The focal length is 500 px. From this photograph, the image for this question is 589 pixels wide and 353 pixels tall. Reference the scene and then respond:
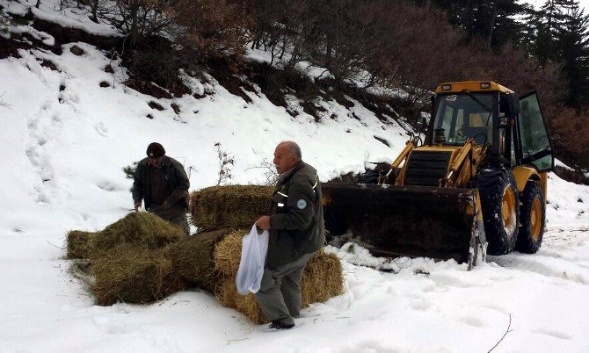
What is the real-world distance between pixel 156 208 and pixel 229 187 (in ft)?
5.75

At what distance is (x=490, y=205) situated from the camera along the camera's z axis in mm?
6289

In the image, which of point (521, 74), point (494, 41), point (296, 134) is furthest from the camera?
point (494, 41)

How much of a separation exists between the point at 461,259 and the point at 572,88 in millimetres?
29739

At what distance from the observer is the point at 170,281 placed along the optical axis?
16.1 feet

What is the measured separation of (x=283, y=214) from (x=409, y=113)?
55.6 ft

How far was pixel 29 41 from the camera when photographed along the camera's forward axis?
10672 mm

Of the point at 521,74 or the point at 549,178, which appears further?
the point at 521,74

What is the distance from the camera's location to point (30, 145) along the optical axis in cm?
864

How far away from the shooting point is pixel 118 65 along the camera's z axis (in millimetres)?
11930

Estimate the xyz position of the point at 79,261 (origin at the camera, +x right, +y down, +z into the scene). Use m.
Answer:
(-2.38, 0.94, 5.55)

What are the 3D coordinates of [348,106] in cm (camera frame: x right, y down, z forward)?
(192, -248, 1783)

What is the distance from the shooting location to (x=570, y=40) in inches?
1254

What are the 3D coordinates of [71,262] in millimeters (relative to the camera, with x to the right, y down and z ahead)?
(-2484, 956, 5598)

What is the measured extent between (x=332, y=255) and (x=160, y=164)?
278 cm

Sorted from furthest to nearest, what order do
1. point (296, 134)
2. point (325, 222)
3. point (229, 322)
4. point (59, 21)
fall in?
point (296, 134) → point (59, 21) → point (325, 222) → point (229, 322)

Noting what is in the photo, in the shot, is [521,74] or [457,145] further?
[521,74]

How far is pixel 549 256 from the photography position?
7211mm

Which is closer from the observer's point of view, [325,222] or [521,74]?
[325,222]

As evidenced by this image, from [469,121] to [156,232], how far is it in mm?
5019

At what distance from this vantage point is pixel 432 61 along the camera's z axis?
18.8 m

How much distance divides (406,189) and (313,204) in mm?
2540

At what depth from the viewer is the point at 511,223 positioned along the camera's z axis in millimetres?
6855
